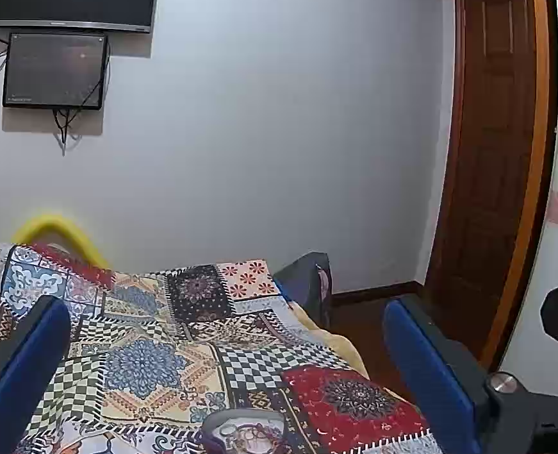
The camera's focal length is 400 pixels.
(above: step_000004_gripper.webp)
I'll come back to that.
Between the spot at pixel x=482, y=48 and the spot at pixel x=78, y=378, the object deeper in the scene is the spot at pixel x=482, y=48.
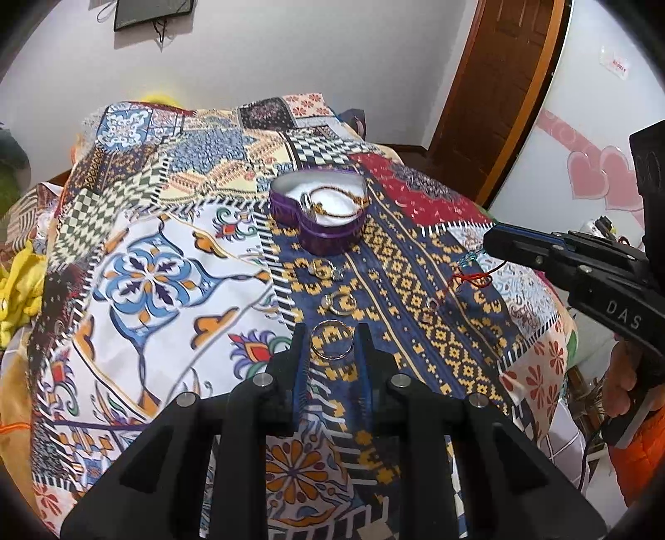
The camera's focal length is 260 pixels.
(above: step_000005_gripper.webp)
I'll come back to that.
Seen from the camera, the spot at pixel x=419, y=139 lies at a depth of 6.6 feet.
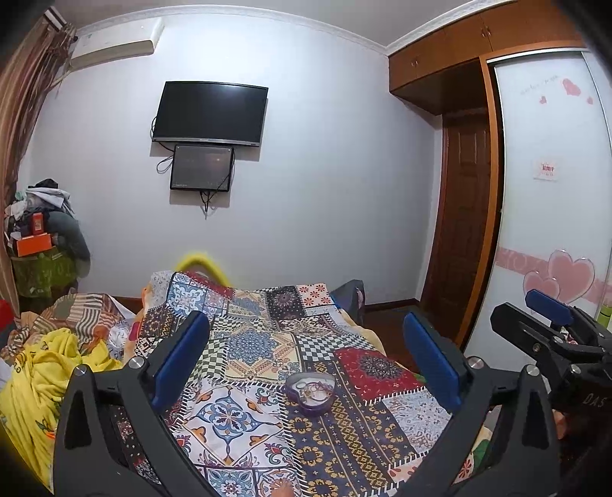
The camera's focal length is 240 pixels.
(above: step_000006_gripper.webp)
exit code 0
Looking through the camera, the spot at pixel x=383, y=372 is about 1.5 feet away.
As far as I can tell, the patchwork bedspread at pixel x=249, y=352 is 1.6 feet from the camera.
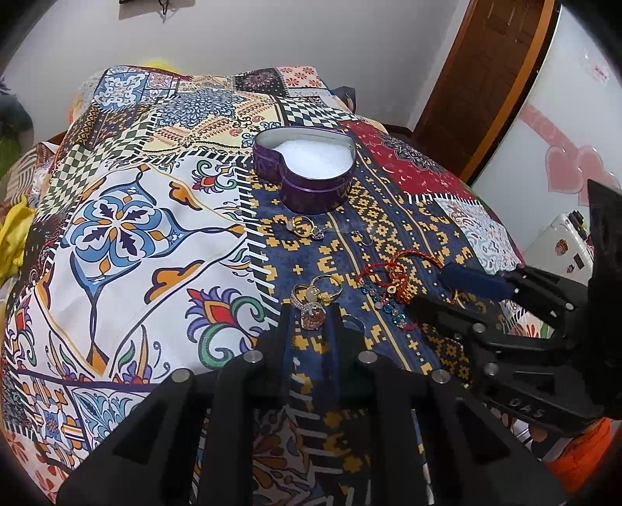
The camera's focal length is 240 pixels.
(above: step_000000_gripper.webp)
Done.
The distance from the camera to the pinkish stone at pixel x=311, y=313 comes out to 0.4 feet.
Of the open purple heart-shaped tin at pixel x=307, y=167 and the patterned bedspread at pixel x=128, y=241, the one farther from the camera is the open purple heart-shaped tin.
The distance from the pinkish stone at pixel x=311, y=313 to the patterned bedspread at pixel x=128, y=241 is 0.4 feet.
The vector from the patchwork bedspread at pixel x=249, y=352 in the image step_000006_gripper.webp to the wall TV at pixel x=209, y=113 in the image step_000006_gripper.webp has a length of 4.6 feet.
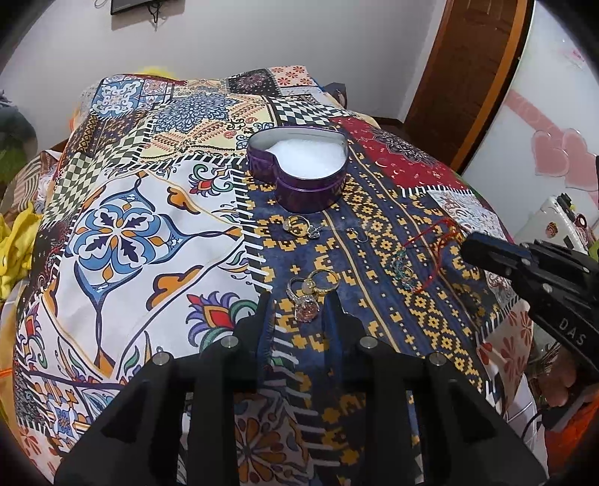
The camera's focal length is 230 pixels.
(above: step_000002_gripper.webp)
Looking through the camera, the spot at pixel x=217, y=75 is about 3.4 feet away.
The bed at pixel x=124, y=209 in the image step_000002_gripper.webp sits 0.4 feet from the camera.
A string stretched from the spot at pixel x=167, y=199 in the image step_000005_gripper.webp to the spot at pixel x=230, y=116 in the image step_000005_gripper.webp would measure 1.9 feet.
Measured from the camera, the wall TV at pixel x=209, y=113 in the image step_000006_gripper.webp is 4.1 feet away.
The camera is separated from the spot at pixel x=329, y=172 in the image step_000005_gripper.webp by 0.9 feet.
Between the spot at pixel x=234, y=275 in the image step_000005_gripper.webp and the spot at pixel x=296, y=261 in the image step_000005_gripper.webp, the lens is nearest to the spot at pixel x=234, y=275 in the image step_000005_gripper.webp.
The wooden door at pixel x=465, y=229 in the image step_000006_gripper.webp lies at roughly 5.7 feet from the camera.
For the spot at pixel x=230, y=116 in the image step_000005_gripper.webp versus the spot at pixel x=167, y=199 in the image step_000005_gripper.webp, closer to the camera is the spot at pixel x=167, y=199 in the image step_000005_gripper.webp.
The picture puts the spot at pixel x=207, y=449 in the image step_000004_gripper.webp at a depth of 1.3 feet.
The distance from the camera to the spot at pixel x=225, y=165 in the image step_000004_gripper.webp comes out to 5.5 feet.
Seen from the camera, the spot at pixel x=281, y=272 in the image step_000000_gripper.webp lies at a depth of 0.5 feet.
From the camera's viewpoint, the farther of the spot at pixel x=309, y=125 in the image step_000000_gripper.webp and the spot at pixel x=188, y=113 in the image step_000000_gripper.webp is the spot at pixel x=309, y=125 in the image step_000000_gripper.webp.
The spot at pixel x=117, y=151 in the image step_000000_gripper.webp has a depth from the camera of 0.6 feet.
